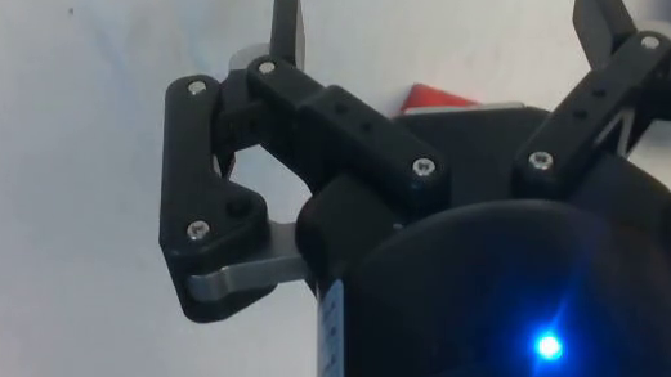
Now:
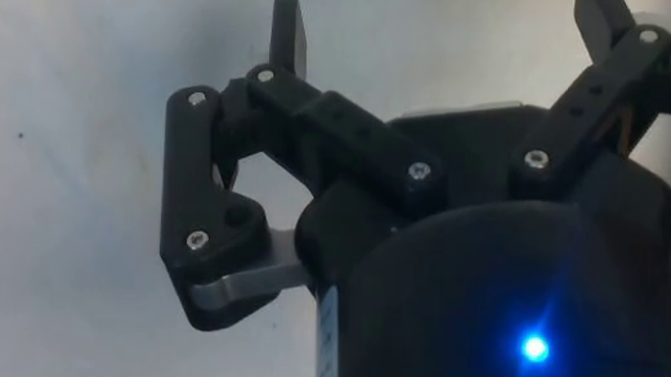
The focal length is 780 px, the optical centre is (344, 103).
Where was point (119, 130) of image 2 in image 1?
[159, 17]
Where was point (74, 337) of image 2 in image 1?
[98, 219]
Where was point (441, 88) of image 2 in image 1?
out of view
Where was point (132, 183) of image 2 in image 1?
[165, 69]
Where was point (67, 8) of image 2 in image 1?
out of view
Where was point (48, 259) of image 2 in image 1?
[83, 138]
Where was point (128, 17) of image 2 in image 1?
out of view
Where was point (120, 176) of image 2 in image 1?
[155, 62]
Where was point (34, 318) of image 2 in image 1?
[64, 197]
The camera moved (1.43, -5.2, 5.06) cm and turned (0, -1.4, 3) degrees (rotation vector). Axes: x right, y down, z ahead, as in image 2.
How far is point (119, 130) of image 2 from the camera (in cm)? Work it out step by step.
Match in image 1: (159, 17)
Lens distortion: small
Without the rotation = (159, 17) rotated by (0, 1.4, -3) degrees = (175, 27)
Parallax in y = 27 - 130 = -103 px
Pixels from centre = 27 - 103 = -76 px
Depth = (focal length * move down - pixels from centre * move ahead) / parallax = (780 * (-5.2) - (-76) * 5.06) / (-103) = (-4056 - (-384.56)) / (-103) = -3671.44 / (-103) = 35.6 cm
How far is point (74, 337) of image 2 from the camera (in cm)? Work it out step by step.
Match in image 1: (98, 219)
Lens distortion: small
Without the rotation = (98, 219) rotated by (0, 1.4, -3) degrees = (125, 230)
Parallax in y = 230 - 337 = -107 px
Pixels from centre = 230 - 103 = 127 px
Depth = (focal length * move down - pixels from centre * move ahead) / parallax = (780 * (-5.2) - 127 * 5.06) / (-107) = (-4056 - 642.62) / (-107) = -4698.62 / (-107) = 43.9 cm
